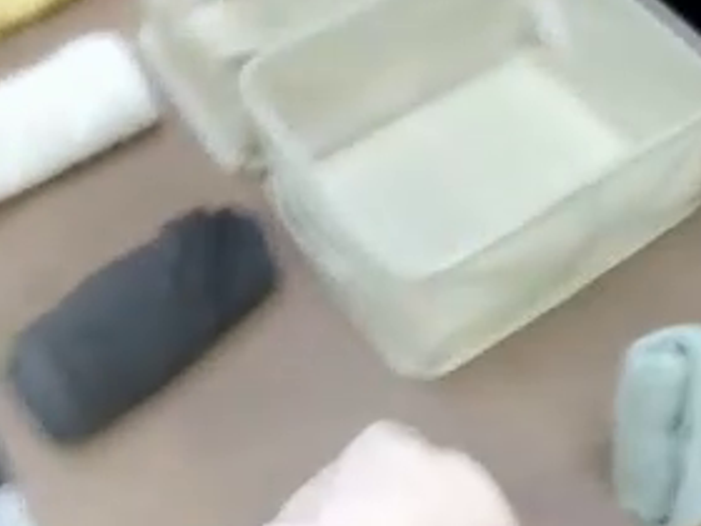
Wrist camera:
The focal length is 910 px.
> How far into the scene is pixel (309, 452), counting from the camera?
about 0.610 meters
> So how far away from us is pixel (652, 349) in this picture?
about 0.410 meters
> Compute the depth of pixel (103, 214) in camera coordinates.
about 0.729 meters
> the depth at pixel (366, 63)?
about 0.685 meters
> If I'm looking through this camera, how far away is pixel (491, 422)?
about 0.607 meters
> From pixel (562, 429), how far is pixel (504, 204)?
about 0.185 meters
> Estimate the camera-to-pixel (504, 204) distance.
about 0.690 meters
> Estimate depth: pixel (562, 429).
about 0.599 meters
